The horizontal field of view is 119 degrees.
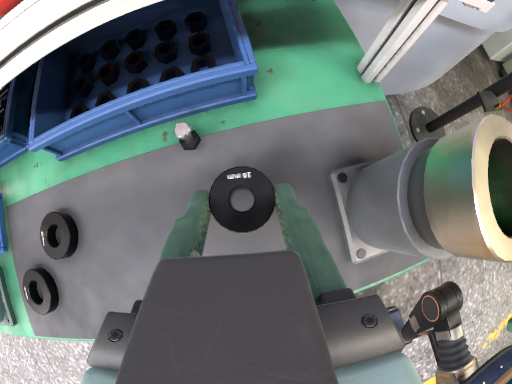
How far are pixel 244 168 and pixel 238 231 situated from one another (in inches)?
1.62

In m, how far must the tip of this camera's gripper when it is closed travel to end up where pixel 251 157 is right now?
0.07

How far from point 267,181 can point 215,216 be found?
0.04 metres

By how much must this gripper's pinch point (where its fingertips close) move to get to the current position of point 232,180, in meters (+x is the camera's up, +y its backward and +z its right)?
(0.012, 0.009, -0.006)

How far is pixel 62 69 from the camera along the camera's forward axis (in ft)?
0.73

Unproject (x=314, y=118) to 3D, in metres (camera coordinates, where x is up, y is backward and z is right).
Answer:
(0.074, -0.235, 0.059)

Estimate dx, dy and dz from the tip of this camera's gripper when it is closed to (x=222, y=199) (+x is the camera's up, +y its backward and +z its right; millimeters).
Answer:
(-1, 10, -12)

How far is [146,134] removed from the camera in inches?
9.19

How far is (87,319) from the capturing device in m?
0.21

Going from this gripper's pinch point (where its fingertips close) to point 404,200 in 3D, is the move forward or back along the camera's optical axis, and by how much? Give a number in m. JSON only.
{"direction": "back", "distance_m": 0.041}

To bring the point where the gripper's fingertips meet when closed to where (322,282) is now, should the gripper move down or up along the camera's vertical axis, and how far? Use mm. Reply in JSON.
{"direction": "down", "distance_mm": 28}

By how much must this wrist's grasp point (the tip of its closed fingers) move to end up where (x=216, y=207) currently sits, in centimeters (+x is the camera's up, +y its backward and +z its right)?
(-0.6, 1.1, -1.6)

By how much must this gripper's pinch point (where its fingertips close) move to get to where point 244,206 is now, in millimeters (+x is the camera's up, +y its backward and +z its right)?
(-9, -56, -1)

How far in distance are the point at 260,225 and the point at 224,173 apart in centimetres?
4.1

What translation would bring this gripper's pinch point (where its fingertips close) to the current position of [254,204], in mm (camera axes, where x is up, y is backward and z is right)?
(-4, 10, 8)

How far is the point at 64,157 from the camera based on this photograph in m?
0.22

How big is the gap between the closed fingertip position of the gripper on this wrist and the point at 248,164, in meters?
0.07

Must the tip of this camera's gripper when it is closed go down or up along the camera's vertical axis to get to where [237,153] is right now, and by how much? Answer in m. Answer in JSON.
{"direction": "up", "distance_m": 0.040}

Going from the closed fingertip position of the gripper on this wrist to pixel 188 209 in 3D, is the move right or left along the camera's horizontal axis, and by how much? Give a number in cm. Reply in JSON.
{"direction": "left", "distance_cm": 3.0}

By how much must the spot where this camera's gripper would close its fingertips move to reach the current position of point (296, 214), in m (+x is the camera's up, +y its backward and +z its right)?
(-0.007, 0.044, 0.030)
